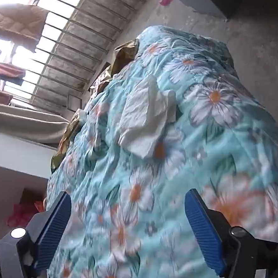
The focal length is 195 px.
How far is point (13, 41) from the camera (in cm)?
129.1
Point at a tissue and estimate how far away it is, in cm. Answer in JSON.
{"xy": [147, 116], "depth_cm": 24.2}
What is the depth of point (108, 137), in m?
0.337
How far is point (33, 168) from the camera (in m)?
1.230
